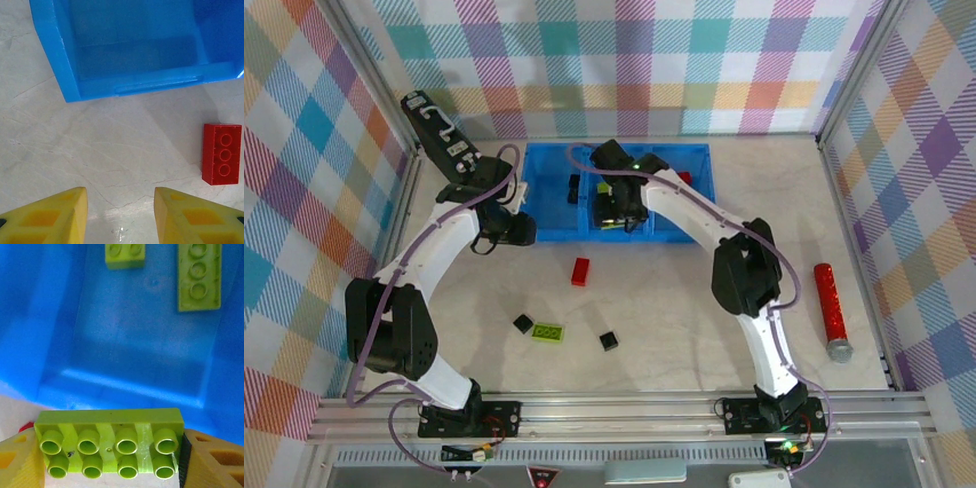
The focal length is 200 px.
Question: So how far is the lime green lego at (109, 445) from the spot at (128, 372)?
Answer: 10.6 cm

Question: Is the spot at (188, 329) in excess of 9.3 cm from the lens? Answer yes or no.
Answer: yes

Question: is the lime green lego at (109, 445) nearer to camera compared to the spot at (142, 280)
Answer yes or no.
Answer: yes

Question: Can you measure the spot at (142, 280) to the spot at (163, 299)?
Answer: 2.5 cm

